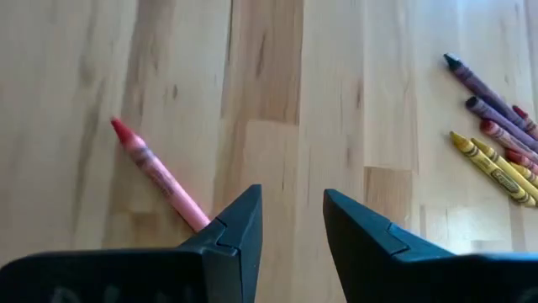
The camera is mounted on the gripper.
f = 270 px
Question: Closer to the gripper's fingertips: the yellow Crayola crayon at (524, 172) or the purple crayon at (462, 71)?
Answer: the purple crayon

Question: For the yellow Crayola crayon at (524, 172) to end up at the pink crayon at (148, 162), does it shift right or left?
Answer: left

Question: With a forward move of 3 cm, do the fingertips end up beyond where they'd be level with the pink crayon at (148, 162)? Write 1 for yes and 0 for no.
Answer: 1

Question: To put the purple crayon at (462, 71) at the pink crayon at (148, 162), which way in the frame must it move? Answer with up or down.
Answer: down

